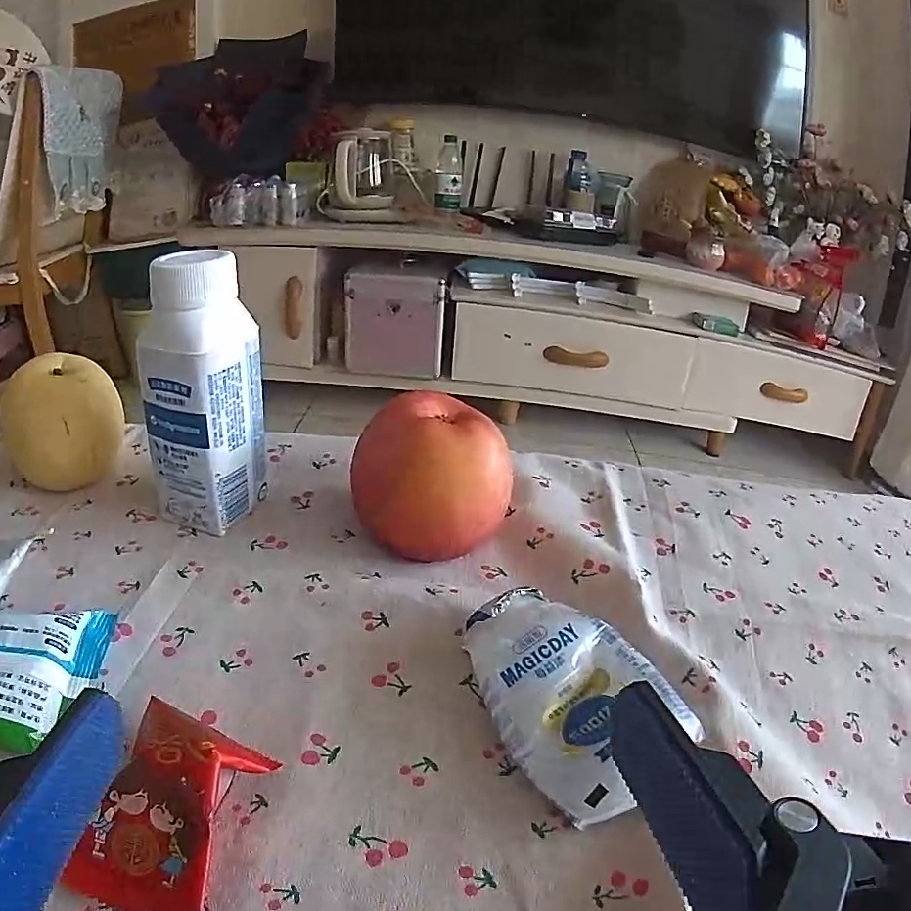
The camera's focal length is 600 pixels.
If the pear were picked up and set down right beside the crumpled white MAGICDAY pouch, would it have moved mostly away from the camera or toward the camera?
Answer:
toward the camera
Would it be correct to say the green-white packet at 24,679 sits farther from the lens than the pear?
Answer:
no
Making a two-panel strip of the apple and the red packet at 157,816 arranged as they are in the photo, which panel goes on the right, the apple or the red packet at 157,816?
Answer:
the apple
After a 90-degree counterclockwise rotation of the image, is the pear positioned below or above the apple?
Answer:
below
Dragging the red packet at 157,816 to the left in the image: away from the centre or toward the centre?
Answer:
away from the centre
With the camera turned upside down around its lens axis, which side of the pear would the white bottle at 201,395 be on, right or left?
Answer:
left
